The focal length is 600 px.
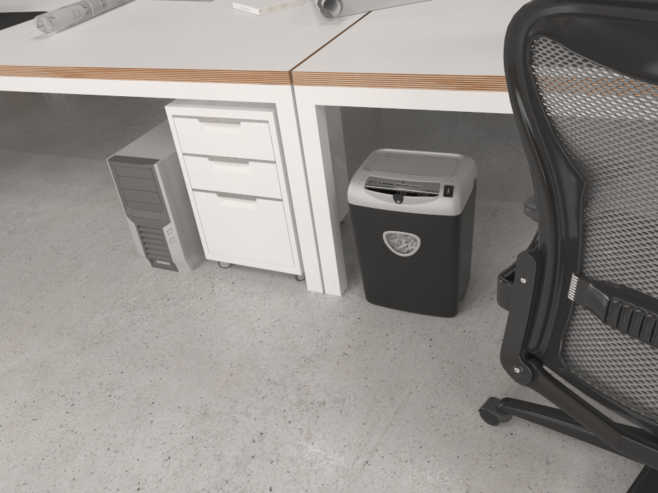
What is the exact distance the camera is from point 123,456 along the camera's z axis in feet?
5.20

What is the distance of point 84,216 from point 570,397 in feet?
7.53

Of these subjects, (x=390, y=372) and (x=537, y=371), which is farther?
(x=390, y=372)

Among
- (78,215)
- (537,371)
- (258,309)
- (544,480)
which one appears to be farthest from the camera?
(78,215)

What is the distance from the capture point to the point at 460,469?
1.44 meters

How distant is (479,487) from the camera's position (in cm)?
140

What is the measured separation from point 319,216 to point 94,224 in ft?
4.14

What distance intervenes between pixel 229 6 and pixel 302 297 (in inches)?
50.0

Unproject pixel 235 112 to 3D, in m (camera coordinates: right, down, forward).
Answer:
(-0.28, -0.40, 1.77)

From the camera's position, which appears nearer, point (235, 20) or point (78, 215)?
point (235, 20)

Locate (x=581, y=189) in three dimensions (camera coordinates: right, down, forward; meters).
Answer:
(0.37, -0.08, 0.87)

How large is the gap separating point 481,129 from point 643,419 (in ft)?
7.34

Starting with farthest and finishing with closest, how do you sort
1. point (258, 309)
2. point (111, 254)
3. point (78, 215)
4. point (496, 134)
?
point (496, 134) > point (78, 215) > point (111, 254) > point (258, 309)

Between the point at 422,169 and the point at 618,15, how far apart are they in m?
1.01

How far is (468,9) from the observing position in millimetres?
1940

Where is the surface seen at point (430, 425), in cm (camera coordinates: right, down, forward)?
(26, 45, 155)

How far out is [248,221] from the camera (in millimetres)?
2002

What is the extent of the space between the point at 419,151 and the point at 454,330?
547 millimetres

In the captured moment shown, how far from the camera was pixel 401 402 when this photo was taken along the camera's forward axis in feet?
5.33

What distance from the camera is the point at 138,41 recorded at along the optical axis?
211 centimetres

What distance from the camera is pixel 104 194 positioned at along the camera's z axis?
2.87 metres

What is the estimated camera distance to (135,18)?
8.11 feet

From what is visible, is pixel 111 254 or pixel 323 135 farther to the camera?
pixel 111 254
